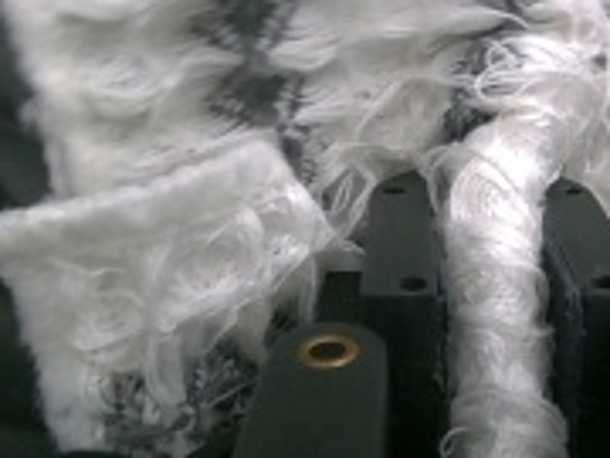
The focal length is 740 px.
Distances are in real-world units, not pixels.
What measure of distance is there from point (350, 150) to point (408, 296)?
0.043 m

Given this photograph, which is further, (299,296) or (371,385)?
(299,296)

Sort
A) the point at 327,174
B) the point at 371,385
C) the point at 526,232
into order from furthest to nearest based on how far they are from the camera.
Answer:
1. the point at 327,174
2. the point at 526,232
3. the point at 371,385

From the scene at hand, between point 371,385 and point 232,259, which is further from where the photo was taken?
point 232,259

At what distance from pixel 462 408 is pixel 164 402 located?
4.3cm

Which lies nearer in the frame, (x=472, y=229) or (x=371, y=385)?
(x=371, y=385)

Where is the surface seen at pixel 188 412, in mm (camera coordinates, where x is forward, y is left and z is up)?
(106, 15, -25)

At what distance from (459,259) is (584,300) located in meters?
0.019

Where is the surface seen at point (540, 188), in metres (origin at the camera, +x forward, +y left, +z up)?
(0.099, -0.033, 0.006)

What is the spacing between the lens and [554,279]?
84mm

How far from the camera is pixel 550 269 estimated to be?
0.085 m

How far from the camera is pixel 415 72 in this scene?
11.6 cm

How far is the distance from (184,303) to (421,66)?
0.051m

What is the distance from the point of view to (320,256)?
111 millimetres

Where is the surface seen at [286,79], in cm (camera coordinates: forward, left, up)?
(11.6, 0.3, 2.4)

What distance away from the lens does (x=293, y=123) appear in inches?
4.60

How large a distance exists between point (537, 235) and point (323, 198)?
0.037 m

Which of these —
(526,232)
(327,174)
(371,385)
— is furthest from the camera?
(327,174)

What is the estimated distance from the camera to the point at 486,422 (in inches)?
3.23

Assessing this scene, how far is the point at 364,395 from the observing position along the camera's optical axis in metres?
0.066

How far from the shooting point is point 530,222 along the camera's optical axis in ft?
0.301

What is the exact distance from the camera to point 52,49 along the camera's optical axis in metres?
0.111
